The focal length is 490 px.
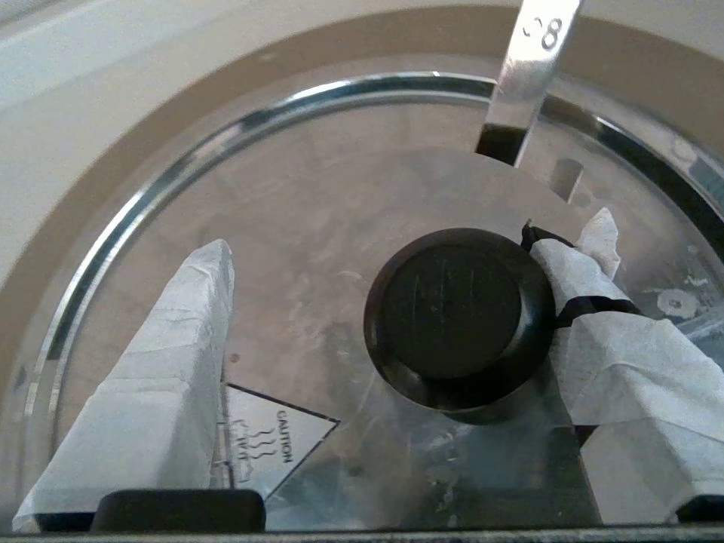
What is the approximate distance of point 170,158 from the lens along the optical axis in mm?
187

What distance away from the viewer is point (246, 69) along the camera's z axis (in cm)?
20.1

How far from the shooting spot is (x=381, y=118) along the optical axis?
0.596 ft

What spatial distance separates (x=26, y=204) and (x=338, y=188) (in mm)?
140

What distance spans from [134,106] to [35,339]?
0.109 m

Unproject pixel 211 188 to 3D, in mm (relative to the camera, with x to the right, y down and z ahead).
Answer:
(-58, -32, 183)

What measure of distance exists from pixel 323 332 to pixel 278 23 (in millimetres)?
147

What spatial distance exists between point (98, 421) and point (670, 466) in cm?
8.2

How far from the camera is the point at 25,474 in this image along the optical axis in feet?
0.488

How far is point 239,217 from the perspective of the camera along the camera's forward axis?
6.88 inches

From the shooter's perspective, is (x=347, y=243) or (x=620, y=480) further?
(x=347, y=243)

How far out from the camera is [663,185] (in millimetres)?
154

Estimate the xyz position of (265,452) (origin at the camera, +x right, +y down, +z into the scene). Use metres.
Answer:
(-0.028, 0.051, 0.135)

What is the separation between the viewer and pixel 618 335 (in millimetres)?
88

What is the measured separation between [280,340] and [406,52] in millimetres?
119

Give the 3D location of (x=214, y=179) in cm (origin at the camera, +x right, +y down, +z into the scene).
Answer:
(-5.7, -3.6, 18.5)

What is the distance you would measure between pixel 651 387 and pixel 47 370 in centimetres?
17.8

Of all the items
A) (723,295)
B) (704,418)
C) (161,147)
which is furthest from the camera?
(161,147)

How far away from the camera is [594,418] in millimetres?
88

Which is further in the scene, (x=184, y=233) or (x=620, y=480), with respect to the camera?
(x=184, y=233)

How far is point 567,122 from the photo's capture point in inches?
6.68

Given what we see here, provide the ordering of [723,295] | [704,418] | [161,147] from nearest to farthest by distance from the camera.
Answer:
[704,418] → [723,295] → [161,147]

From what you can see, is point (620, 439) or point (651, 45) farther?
point (651, 45)
